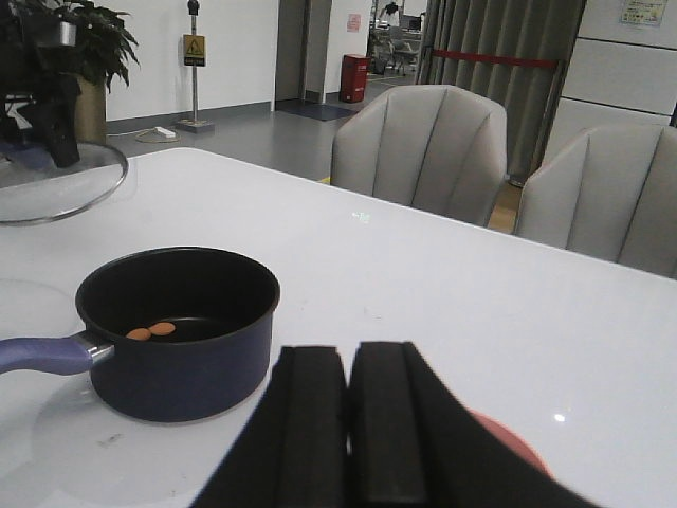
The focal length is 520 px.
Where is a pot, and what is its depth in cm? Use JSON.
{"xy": [186, 375], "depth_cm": 40.7}
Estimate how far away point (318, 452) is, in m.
0.10
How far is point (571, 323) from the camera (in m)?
0.66
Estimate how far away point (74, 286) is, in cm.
61.0
